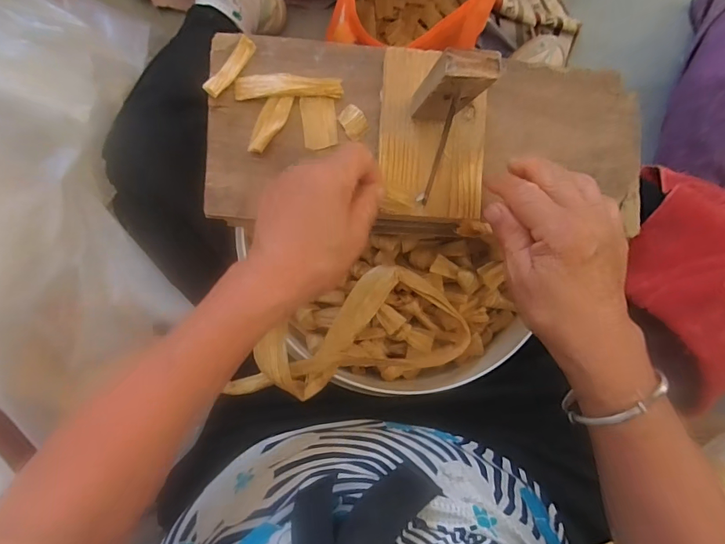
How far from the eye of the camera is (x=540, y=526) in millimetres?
315

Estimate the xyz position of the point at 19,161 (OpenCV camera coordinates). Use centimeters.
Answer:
(-27.2, -8.8, 33.7)

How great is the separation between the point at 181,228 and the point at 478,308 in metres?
0.291

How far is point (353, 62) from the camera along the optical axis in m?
0.369

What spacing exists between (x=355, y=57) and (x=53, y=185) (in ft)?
0.889

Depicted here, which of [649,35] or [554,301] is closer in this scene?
[554,301]

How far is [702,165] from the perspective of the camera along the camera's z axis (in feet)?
1.986

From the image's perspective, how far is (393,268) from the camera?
0.380 meters

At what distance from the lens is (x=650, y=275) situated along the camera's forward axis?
0.390 m

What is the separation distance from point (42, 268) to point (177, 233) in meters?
0.103

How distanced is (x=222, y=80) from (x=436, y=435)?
1.118ft

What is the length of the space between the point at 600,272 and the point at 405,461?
0.188 m

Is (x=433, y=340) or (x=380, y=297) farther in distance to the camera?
(x=433, y=340)

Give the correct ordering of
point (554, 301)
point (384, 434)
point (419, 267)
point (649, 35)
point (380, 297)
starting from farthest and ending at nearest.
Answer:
point (649, 35) > point (419, 267) > point (380, 297) > point (384, 434) > point (554, 301)

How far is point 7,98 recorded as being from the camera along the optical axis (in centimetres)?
33.6

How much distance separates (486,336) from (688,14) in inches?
28.95

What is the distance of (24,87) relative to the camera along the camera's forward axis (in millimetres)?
343

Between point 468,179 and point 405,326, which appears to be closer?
point 468,179

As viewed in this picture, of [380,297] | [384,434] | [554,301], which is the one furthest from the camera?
[380,297]

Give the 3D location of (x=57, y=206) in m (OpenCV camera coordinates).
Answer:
(-0.246, -0.053, 0.342)

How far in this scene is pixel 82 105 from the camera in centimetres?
36.3

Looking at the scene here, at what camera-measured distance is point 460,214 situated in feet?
1.148

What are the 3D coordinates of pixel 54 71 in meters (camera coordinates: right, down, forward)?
(-0.259, -0.169, 0.357)
